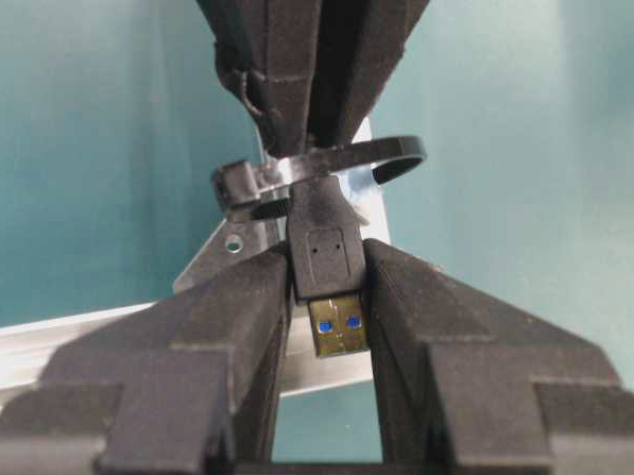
Input: How far into the scene is the surface at (116, 119), counting from the camera? No need to be exact. Spell it out.
Output: eight inches
Input: Of the surface at (219, 294) and the surface at (509, 444), which is a longer way from the camera?
Output: the surface at (219, 294)
Input: how far away is the surface at (126, 311) from the camera in this shot
No need to be exact. Spell it out.
Output: seven inches
Input: How much distance separates the camera from the surface at (621, 293)? No need to be exact. Spell it out.
Output: nine inches
Input: Depth to the surface at (157, 358), please. No need to be exact. Spell it out.
Output: three inches
Input: I'd like to know the distance between the surface at (157, 358) and the surface at (599, 435). No need to be exact. Spell it out.
Output: two inches
Input: Not the pixel distance, the real one: how far is the surface at (219, 294) from the surface at (126, 311)? No need to be exact. Spell it out.
Output: three inches
